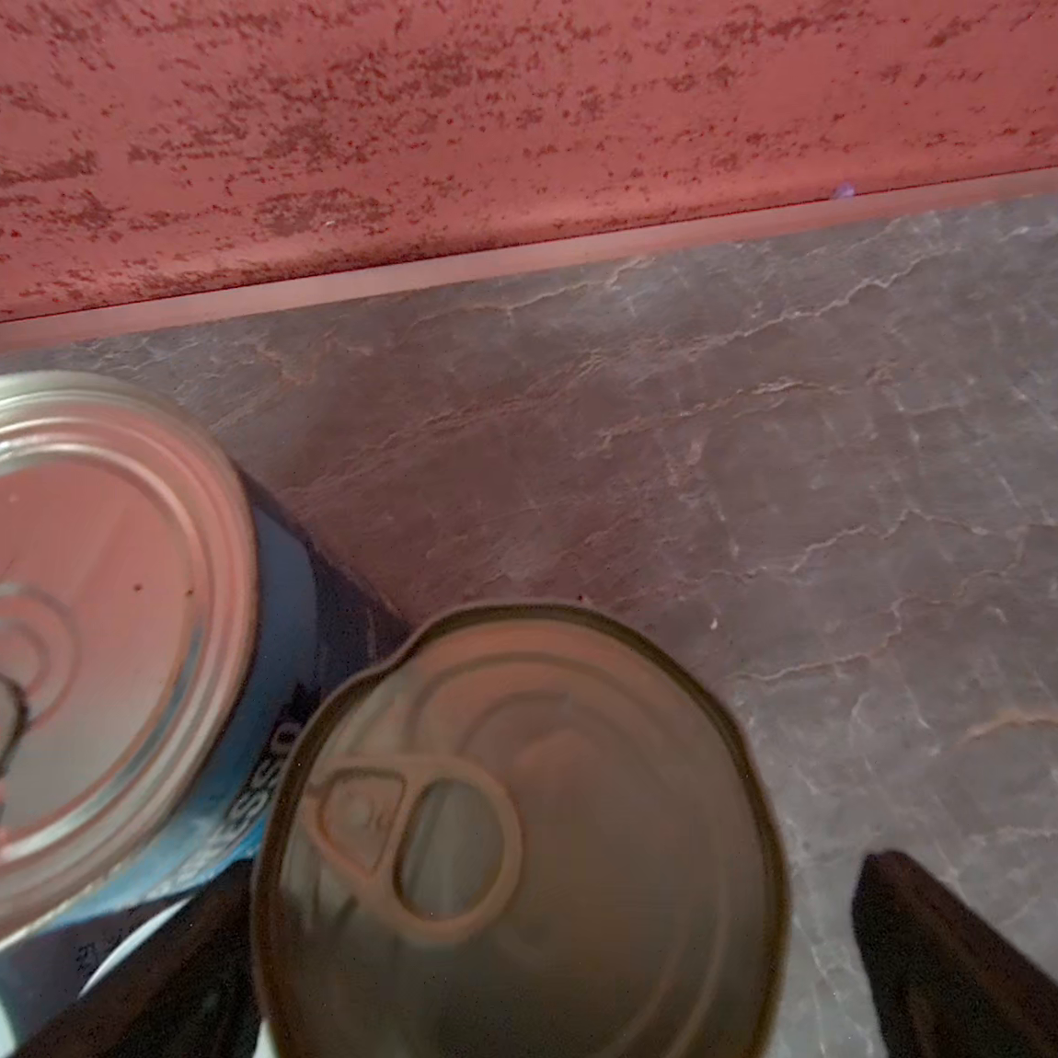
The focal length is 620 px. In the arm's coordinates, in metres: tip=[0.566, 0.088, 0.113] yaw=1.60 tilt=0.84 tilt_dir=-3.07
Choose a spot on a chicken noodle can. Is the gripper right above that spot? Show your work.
Chicken noodle can: at (28, 646)
Where the gripper would land: (564, 894)
Gap right in the picture ≈ -0.084 m
Gap up in the picture ≈ 0.032 m
Picture right, in the arm's axes = (cos(yaw), sin(yaw)) = (cos(1.60), sin(1.60)) = (-0.029, 1.000)
Picture up, in the arm's axes = (-sin(yaw), cos(yaw)) = (-1.000, -0.029)
Move = gap right · picture right + gap up · picture up = -0.084 · (-0.029, 1.000) + 0.032 · (-1.000, -0.029) = (-0.030, -0.085) m
New position = tip + move = (0.566, 0.088) + (-0.030, -0.085) = (0.536, 0.003) m
Length of the move = √((-0.030)² + (-0.085)²) = 0.090 m
Lined up (within 0.02 m)? 0.090 ≥ 0.02, so no
